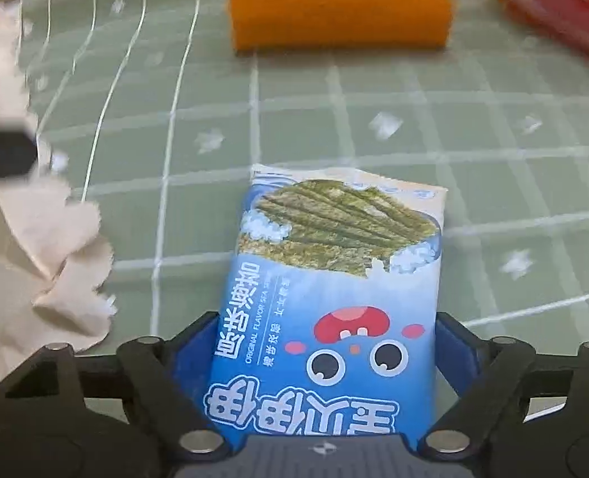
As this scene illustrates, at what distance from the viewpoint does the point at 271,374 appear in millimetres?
117

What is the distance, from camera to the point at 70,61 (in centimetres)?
28.5

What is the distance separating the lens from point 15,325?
0.16m

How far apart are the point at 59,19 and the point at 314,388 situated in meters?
0.39

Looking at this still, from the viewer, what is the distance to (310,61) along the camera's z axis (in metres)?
0.26

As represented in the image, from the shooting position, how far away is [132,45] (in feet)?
0.94

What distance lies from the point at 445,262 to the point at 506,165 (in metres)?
0.08

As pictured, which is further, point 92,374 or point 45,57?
point 45,57

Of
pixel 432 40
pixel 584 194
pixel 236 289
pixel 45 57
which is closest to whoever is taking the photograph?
pixel 236 289

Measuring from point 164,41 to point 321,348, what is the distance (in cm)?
27.1

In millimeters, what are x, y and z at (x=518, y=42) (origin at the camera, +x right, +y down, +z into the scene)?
(180, -159, 277)

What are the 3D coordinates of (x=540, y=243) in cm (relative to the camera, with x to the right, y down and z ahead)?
(12.4, 0.3, 18.7)

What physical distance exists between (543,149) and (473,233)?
0.285 feet

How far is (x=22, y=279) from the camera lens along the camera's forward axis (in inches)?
6.72

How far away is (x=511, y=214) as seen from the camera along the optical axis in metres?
0.20

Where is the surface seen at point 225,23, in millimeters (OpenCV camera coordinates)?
(-56, -167, 294)

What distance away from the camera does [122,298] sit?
18.1 centimetres

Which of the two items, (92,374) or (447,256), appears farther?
(447,256)

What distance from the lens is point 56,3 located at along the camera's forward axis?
1.009 ft

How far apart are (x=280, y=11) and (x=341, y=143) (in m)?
0.10

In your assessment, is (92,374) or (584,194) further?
(584,194)

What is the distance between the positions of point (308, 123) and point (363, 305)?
0.14 m

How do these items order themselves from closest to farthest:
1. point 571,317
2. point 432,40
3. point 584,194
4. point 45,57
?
point 571,317 < point 584,194 < point 432,40 < point 45,57
